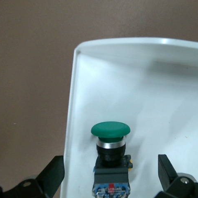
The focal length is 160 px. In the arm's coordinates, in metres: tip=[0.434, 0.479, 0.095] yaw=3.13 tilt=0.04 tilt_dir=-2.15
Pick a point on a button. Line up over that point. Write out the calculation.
Button: pixel (111, 158)
Spot straight below the gripper: (111, 152)
Gap right in the image ≈ 0.000 m
Gap up in the image ≈ -0.007 m
Image right, in the arm's axes = (cos(yaw), sin(yaw)) = (cos(3.13), sin(3.13)) = (-1.000, 0.012)
Image up, in the arm's axes = (-sin(yaw), cos(yaw)) = (-0.012, -1.000)
Move = gap right × image right + gap up × image up = 0.000 × (-1.000, 0.012) + (-0.007) × (-0.012, -1.000) = (0.000, 0.007) m
Goal = tip + move = (0.434, 0.479) + (0.000, 0.007) = (0.434, 0.486) m
Distance to move = √(0.000² + 0.007²) = 0.007 m
Lined up before moving (within 0.02 m)? 0.007 < 0.02, so yes
